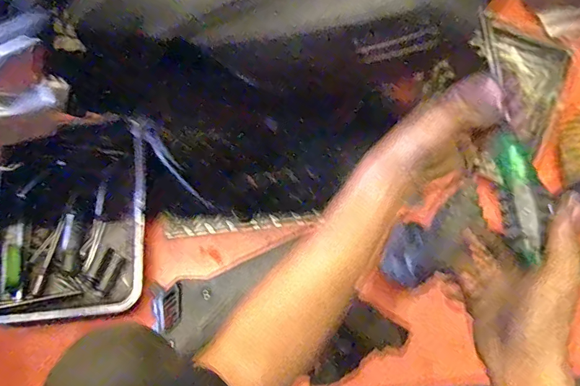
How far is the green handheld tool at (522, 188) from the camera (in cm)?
33.4
